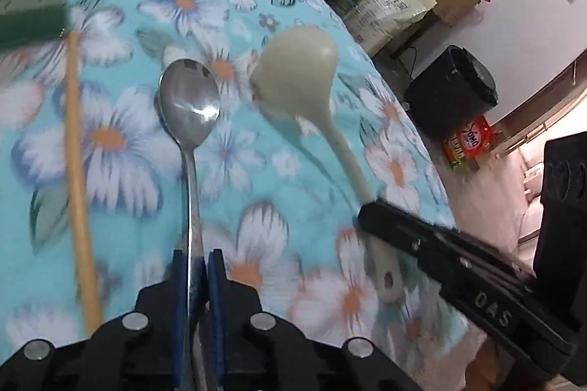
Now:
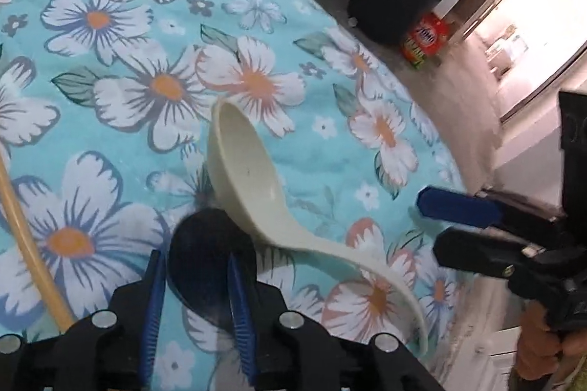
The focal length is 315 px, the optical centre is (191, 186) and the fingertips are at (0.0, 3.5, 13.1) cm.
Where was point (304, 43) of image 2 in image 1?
[346, 79]
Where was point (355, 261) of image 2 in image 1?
[339, 256]
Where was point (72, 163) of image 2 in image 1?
[130, 91]
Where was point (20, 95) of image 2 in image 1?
[106, 32]
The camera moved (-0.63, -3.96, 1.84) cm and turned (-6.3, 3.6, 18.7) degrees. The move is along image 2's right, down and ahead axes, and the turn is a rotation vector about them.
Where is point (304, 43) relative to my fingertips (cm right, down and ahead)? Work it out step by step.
Same point in image 1: (346, 79)
Lens distortion: too large to triangulate
Depth ≈ 18.6 cm
Right of the camera ≈ 7.5 cm
Down from the camera ≈ -9.5 cm
From the fingertips = (right, down, depth) − fingertips = (7.5, -9.5, 18.6) − (0.0, 3.5, 13.1) = (7.5, -13.0, 5.5) cm
Between the fingers? no
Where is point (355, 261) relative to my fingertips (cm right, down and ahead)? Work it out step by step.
Same point in image 1: (339, 256)
Lens distortion: too large to triangulate
Depth ≈ 12.5 cm
Right of the camera ≈ 7.4 cm
Down from the camera ≈ 3.4 cm
From the fingertips = (right, down, depth) − fingertips = (7.4, 3.4, 12.5) − (0.0, 3.5, 13.1) = (7.4, -0.1, -0.6) cm
Between the fingers? no
